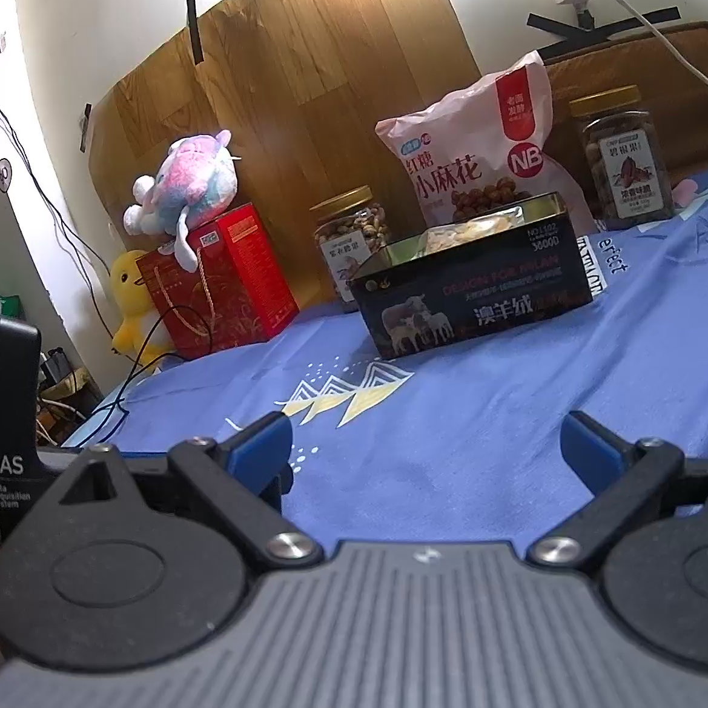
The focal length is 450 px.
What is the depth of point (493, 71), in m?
0.562
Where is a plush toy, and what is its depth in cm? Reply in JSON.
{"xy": [195, 187], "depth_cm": 56.3}
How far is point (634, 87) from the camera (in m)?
0.448
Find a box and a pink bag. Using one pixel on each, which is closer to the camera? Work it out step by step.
Box: pixel (512, 266), depth ~ 37.2 cm
Pink bag: pixel (471, 154), depth ~ 53.9 cm
Comparison: 37.2 < 53.9
Closer: box
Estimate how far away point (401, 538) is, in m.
0.222
